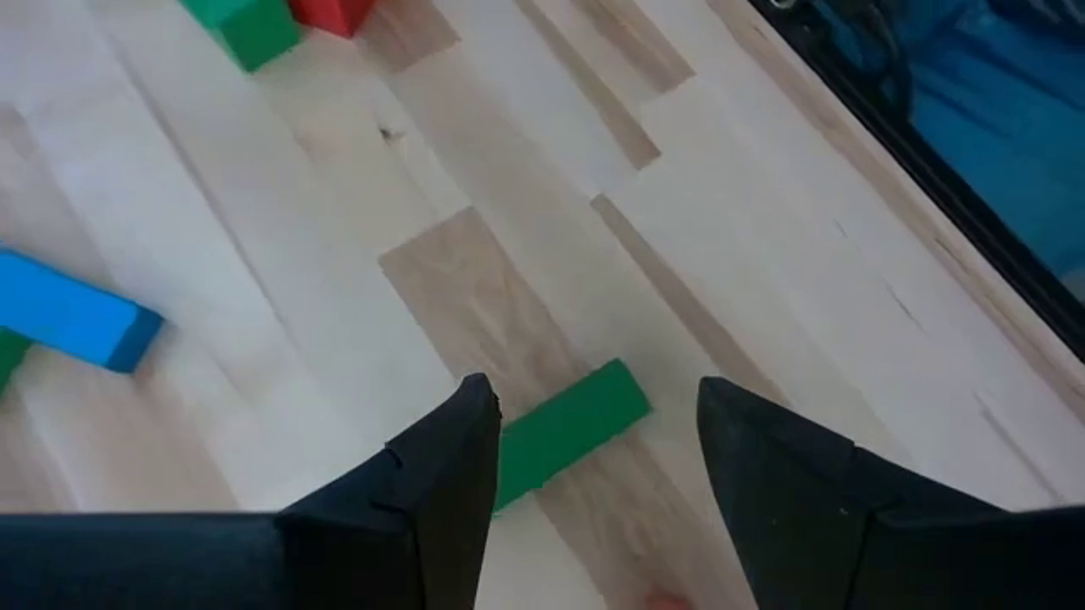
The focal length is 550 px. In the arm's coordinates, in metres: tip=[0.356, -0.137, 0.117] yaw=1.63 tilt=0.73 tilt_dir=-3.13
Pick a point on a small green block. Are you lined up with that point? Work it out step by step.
Small green block: at (12, 341)
Going straight down, the gripper lands at: (567, 460)
Offset right in the image: about -0.196 m
Offset up in the image: about 0.039 m
Image right, in the arm's axes = (cos(yaw), sin(yaw)) = (cos(1.63), sin(1.63)) = (-0.059, 0.998)
Image up, in the arm's axes = (-sin(yaw), cos(yaw)) = (-0.998, -0.059)
Move = offset right * image right + offset up * image up = -0.196 * (-0.059, 0.998) + 0.039 * (-0.998, -0.059) = (-0.027, -0.198) m
Target = tip + move = (0.356, -0.137) + (-0.027, -0.198) = (0.329, -0.335) m
Distance to move = sqrt((-0.027)^2 + (-0.198)^2) = 0.200 m
Lined up (within 0.02 m)? 0.200 >= 0.02, so no
